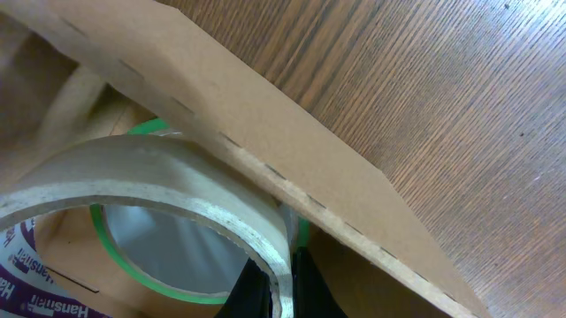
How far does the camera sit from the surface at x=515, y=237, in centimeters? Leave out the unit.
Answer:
17.8
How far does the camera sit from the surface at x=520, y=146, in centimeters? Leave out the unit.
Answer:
15.6
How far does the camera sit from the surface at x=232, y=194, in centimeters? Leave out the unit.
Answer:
7.5
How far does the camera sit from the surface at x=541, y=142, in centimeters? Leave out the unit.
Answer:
15.5
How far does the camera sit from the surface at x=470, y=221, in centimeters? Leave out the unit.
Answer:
17.4
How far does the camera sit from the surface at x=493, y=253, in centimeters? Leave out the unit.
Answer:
18.3
